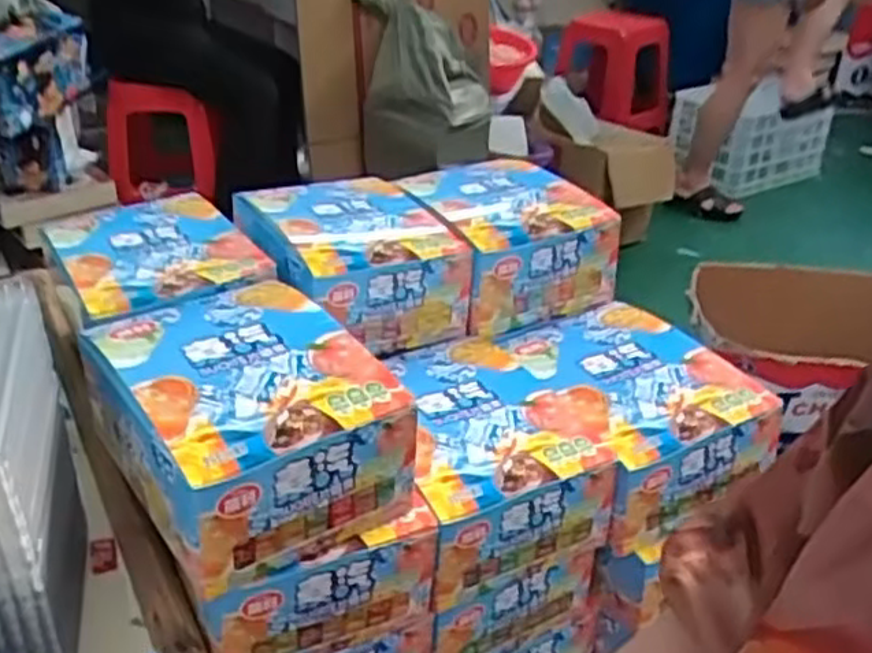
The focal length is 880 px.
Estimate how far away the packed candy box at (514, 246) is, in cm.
85.5
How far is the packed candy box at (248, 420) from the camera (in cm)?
59.4
